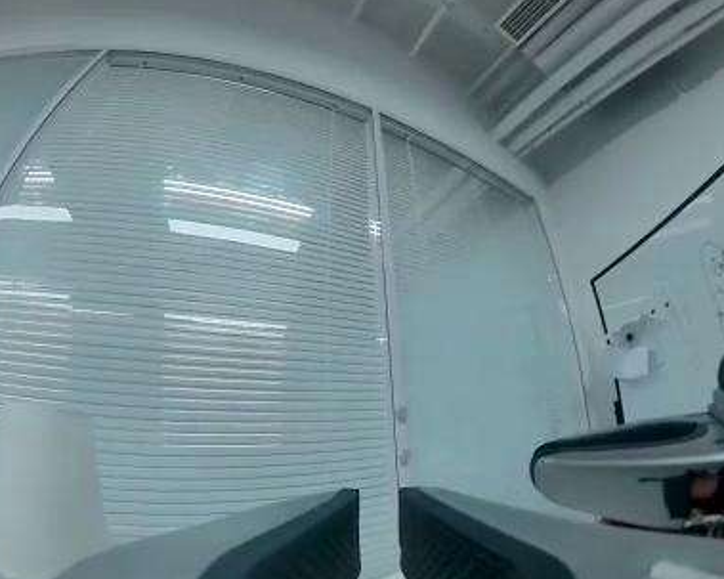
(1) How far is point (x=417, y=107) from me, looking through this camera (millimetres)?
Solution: 1382 mm
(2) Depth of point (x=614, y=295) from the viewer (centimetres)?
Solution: 99.5 cm
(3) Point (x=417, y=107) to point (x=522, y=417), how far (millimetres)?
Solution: 1487 mm
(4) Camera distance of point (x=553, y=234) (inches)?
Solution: 59.5 in
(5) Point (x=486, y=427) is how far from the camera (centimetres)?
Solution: 75.2 cm
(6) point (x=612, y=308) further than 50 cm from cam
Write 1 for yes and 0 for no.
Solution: 1
